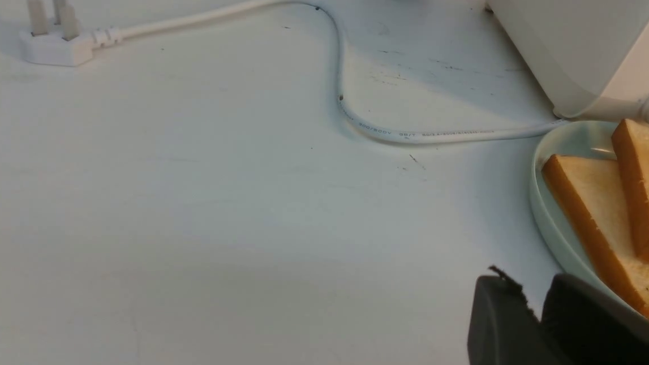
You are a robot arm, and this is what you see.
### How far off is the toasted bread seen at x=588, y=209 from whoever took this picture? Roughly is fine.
300 mm

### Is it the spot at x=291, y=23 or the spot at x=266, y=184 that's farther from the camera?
The spot at x=291, y=23

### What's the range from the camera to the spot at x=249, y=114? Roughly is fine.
318 mm

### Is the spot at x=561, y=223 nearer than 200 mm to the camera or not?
No

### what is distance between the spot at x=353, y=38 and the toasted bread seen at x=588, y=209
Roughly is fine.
220 mm

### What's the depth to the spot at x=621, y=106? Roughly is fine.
353 mm

